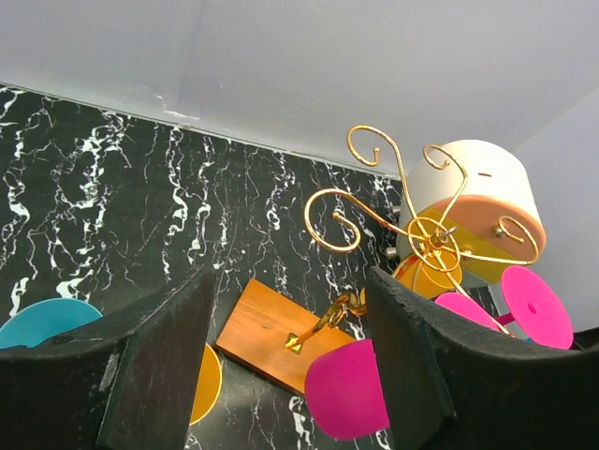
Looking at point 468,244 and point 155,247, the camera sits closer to point 155,247.
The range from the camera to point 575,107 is 78.7 cm.
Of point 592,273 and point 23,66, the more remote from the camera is point 592,273.
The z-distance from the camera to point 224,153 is 71.6 cm.
